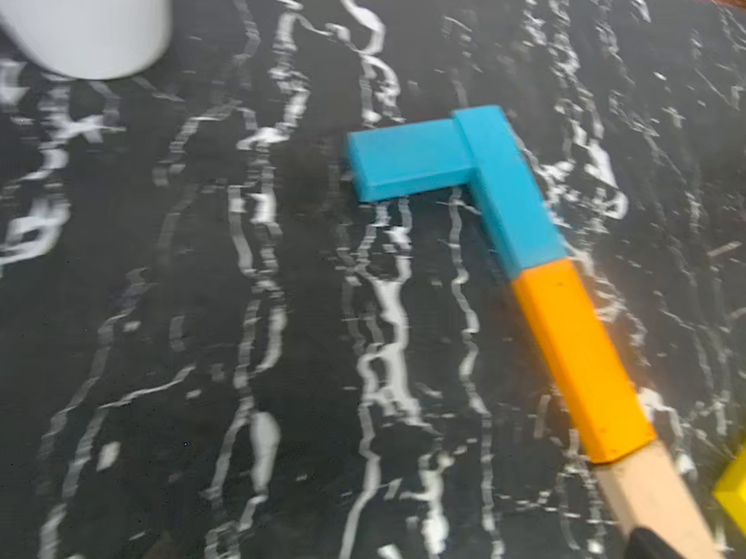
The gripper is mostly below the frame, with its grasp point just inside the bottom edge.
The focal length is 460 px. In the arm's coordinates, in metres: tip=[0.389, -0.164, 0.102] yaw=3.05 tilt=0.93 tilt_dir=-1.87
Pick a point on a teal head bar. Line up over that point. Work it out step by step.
Teal head bar: pixel (405, 164)
Where the gripper would land: (339, 539)
Offset right in the picture ≈ 0.020 m
Offset up in the picture ≈ 0.151 m
Picture right, in the arm's axes = (cos(yaw), sin(yaw)) = (cos(3.05), sin(3.05)) = (-0.996, 0.091)
Picture up, in the arm's axes = (-sin(yaw), cos(yaw)) = (-0.091, -0.996)
Move = offset right × picture right + offset up × picture up = 0.020 × (-0.996, 0.091) + 0.151 × (-0.091, -0.996) = (-0.034, -0.149) m
Goal = tip + move = (0.389, -0.164) + (-0.034, -0.149) = (0.355, -0.313) m
Length of the move = √((-0.034)² + (-0.149)²) = 0.153 m
Lined up before the move (within 0.02 m)? 0.153 ≥ 0.02, so no
